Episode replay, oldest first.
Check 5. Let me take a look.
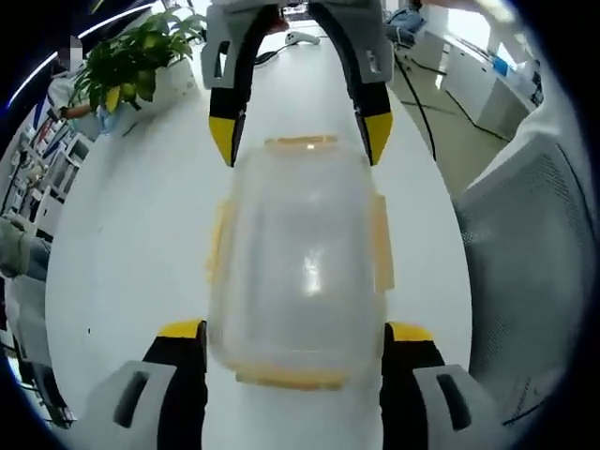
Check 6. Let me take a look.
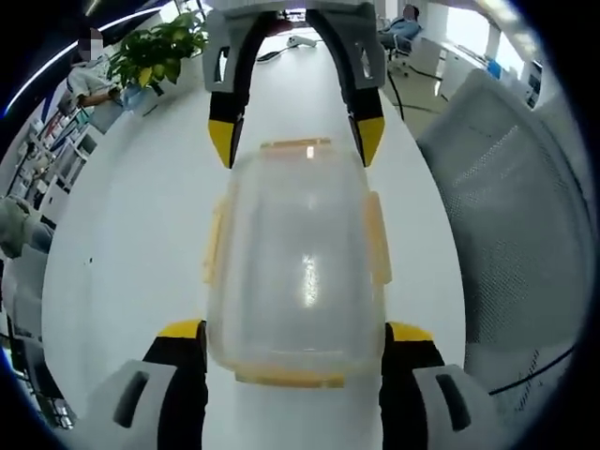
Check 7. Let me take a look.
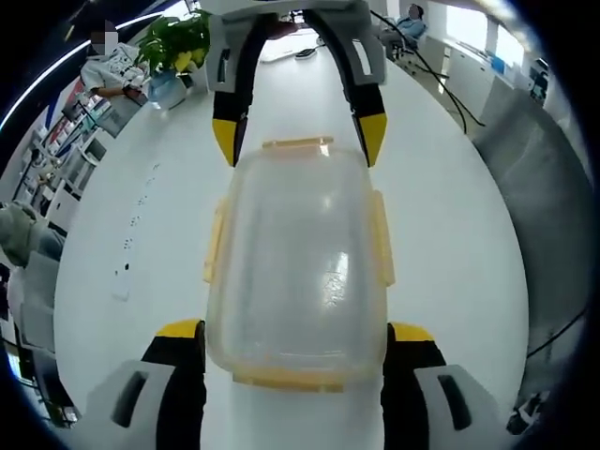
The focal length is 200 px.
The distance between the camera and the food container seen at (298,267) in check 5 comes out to 17.7 centimetres.
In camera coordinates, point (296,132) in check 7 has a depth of 27.5 centimetres.
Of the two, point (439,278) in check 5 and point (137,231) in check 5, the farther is point (137,231) in check 5.
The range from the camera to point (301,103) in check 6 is 31.4 centimetres.
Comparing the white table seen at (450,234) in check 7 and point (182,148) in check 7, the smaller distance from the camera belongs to the white table seen at (450,234) in check 7.
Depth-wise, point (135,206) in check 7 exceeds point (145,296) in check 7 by 8.1 centimetres.
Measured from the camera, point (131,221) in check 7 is 26.5 centimetres away.
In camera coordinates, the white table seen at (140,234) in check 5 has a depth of 22.7 centimetres.
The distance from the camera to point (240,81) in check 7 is 9.9 centimetres.
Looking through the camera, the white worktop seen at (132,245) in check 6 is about 22.7 centimetres away.
